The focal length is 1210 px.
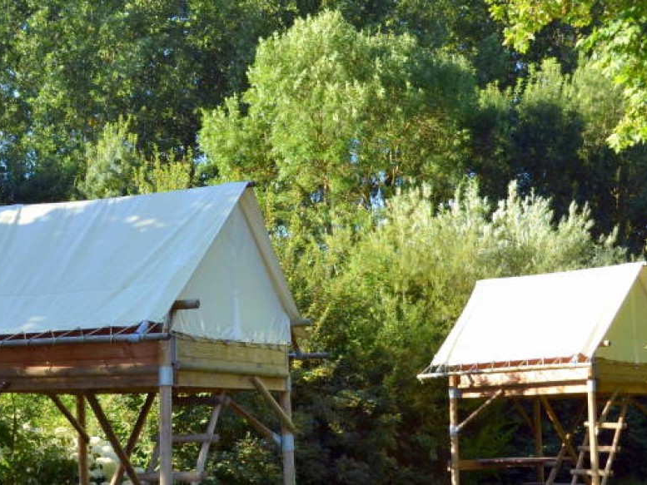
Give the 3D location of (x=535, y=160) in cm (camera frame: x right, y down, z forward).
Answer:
(504, -196, 2895)

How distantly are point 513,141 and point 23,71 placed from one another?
12126 mm

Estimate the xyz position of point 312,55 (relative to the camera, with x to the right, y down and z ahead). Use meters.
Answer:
(-0.24, -4.15, 26.86)

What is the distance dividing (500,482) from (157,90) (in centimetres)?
1697

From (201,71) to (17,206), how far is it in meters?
20.9

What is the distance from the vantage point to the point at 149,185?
65.0 feet

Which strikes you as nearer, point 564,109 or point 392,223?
point 392,223

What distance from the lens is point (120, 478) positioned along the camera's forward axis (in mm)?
11717

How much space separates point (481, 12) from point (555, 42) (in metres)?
2.57

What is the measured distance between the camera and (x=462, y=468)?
14408 mm

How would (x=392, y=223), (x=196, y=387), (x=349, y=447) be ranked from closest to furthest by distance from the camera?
(x=196, y=387)
(x=349, y=447)
(x=392, y=223)

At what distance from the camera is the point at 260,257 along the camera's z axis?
10935mm

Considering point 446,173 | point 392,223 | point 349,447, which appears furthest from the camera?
point 446,173

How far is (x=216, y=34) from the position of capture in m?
31.7

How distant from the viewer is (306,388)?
615 inches

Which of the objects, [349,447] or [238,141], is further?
[238,141]

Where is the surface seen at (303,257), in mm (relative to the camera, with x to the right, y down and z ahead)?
(-288, 215, 17404)

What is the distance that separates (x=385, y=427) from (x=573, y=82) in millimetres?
15753

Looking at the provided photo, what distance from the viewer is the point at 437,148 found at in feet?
88.5

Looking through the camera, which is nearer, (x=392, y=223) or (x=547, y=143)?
(x=392, y=223)

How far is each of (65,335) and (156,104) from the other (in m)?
22.5

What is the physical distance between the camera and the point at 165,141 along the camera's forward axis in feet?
104

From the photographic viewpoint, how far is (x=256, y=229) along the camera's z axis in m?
10.8
